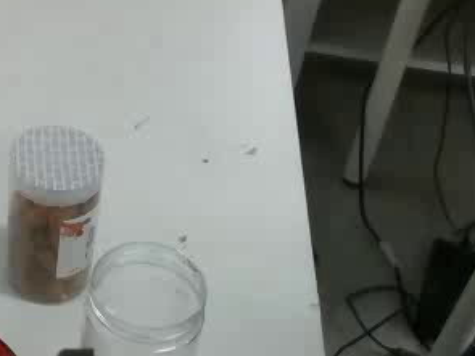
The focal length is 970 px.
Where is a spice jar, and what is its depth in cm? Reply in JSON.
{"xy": [55, 161], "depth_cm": 64.8}
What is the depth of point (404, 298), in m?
1.494
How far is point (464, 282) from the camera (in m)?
1.476
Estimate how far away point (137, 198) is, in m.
0.804
